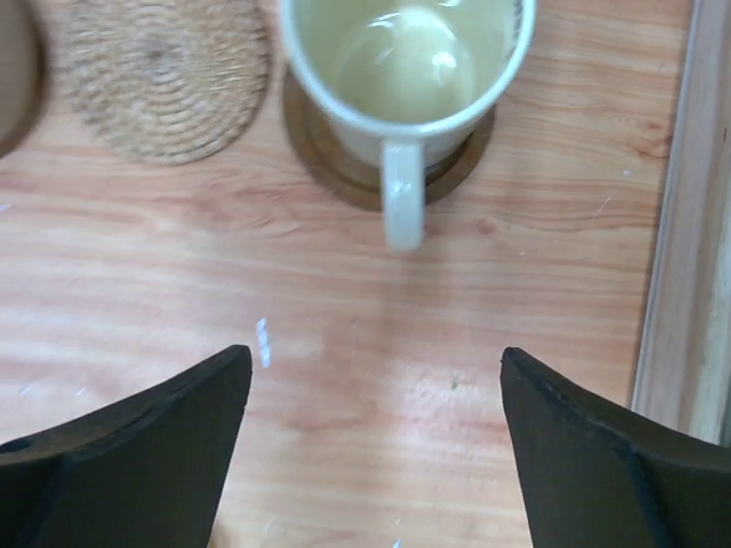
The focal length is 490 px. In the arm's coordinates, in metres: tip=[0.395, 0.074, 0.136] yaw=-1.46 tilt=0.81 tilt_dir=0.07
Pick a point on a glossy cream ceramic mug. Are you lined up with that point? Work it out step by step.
Glossy cream ceramic mug: pixel (402, 75)
Where the gripper would land if lowered straight down: (373, 319)
Offset right in the picture: about 0.015 m
Offset up in the picture: about 0.129 m
Picture right, in the arm's axes = (cos(yaw), sin(yaw)) = (cos(-1.46), sin(-1.46)) = (0.111, -0.994)
Picture up, in the arm's axes = (-sin(yaw), cos(yaw)) = (0.994, 0.111)
Move = offset right * picture right + offset up * picture up = 0.015 * (0.111, -0.994) + 0.129 * (0.994, 0.111) = (0.130, -0.001) m
Target = tip + move = (0.395, 0.074) + (0.130, -0.001) = (0.525, 0.073) m
Distance to move = sqrt(0.130^2 + (-0.001)^2) = 0.130 m
Lined up (within 0.02 m)? 0.130 >= 0.02, so no
